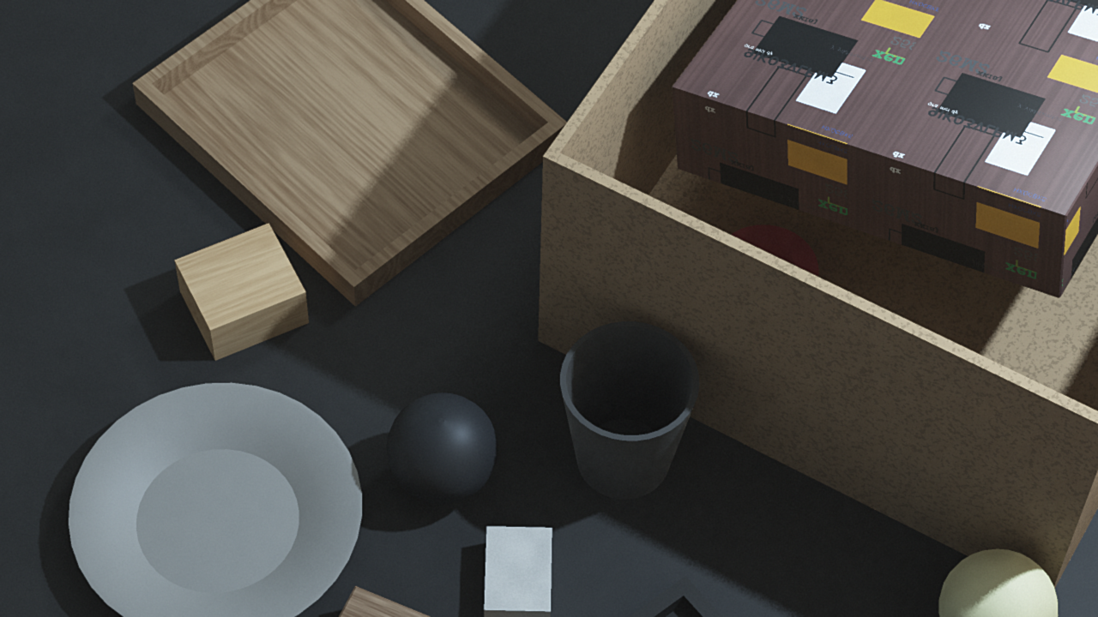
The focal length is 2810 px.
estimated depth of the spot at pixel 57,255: 1.52 metres
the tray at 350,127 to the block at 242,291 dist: 0.14 metres
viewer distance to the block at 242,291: 1.48 metres
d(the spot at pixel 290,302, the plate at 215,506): 0.12 metres
